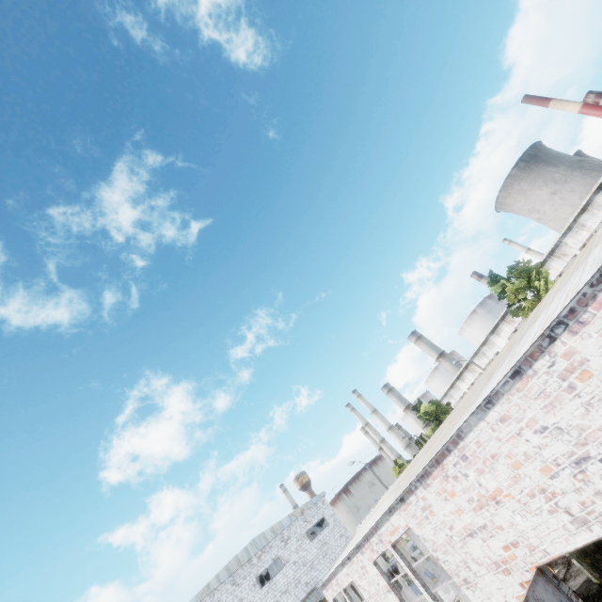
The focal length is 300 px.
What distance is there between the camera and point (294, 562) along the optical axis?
3120cm

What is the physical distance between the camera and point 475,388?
1031 centimetres

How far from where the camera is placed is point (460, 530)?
7.96m

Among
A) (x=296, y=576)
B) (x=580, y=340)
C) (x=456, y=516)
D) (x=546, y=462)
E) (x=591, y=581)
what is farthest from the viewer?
(x=296, y=576)

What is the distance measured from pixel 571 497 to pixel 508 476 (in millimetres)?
1057

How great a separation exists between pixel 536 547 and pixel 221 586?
3375 centimetres

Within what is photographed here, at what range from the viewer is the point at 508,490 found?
668cm

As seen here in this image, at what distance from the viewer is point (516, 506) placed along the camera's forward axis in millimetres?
6625

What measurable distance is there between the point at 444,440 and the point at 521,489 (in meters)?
1.81

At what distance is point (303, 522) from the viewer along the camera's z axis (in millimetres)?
34219

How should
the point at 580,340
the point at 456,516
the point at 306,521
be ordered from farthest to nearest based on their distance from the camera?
the point at 306,521
the point at 456,516
the point at 580,340

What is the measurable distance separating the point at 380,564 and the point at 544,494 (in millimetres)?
8466

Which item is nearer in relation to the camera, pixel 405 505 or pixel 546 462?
pixel 546 462

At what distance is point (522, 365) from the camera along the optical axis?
5.85 m

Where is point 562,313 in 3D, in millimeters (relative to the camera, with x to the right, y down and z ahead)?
(4494, 218, 5164)

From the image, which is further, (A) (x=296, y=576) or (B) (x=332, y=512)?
(B) (x=332, y=512)

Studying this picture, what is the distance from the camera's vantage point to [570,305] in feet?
16.6

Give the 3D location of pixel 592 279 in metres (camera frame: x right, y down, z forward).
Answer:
(4.62, -0.34, 4.77)

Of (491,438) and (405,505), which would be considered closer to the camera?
(491,438)

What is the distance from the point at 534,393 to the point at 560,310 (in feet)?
5.84

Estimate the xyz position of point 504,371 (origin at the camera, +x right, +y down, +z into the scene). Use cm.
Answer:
(432, 149, 638)

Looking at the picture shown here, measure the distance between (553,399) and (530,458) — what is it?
4.99 ft

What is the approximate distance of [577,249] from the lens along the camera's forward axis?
30125 mm
